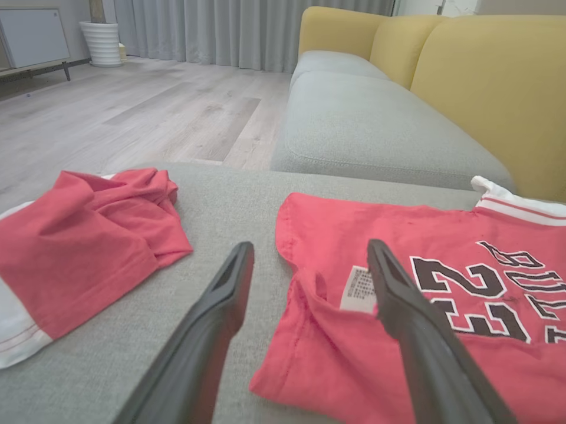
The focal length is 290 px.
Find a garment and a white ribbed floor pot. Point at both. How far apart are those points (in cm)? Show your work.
Garment: pixel (63, 254), depth ≈ 19.4 cm
White ribbed floor pot: pixel (99, 33), depth ≈ 257.3 cm
Difference in the image plane ≈ 253.5 cm
Depth difference = 257.3 − 19.4 = 237.9 cm
Distance = √(difference in the image plane² + depth difference²) = √(253.5² + 237.9²) = 347.6 cm
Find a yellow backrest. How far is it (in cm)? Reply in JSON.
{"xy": [558, 86], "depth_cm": 60.9}
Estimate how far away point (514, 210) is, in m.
0.356
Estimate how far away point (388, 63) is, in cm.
188.5
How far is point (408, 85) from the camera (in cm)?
154.6
